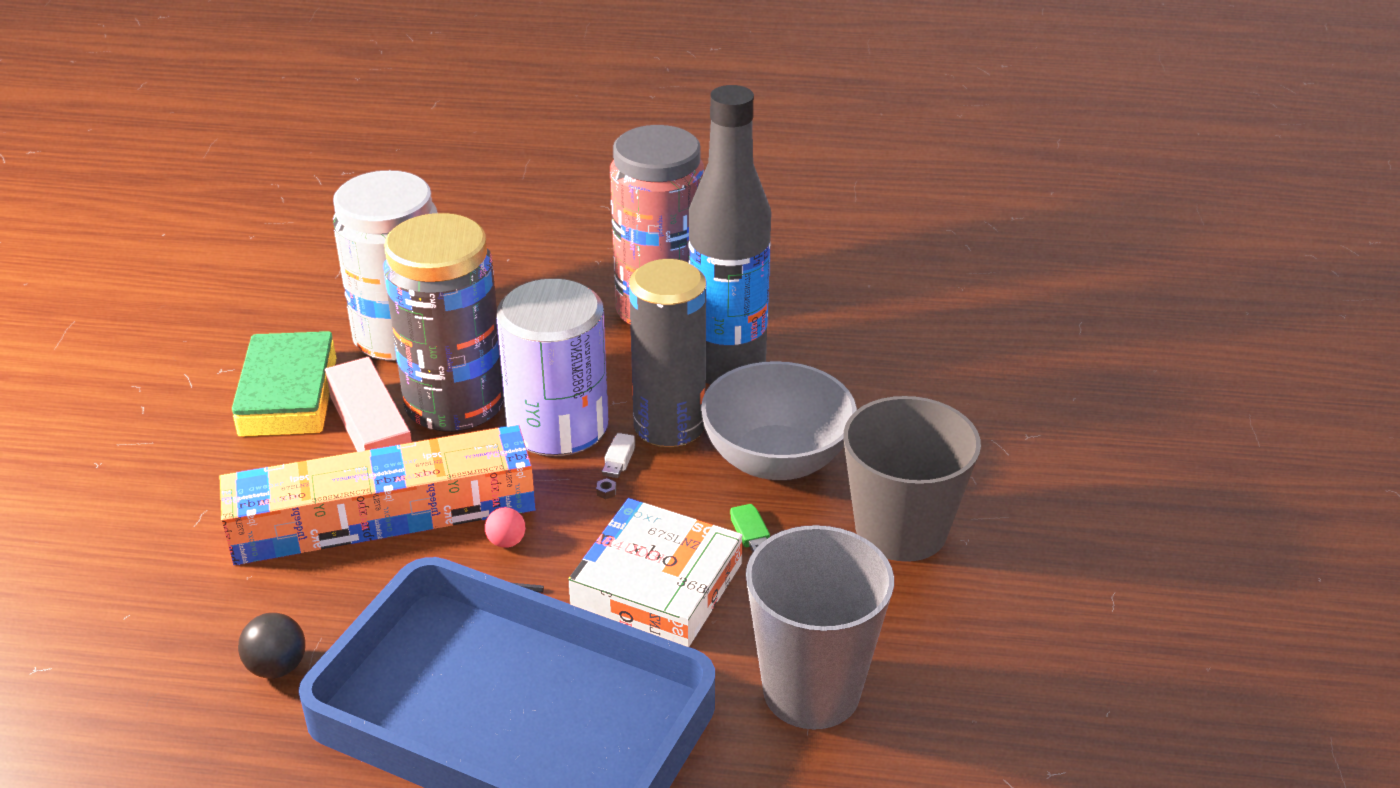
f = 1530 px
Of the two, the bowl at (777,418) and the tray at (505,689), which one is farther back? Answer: The bowl is the farther one.
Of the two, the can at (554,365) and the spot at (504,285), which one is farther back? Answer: The spot at (504,285) is the farther one.
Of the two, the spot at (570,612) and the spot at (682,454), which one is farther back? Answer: The spot at (682,454) is the farther one.
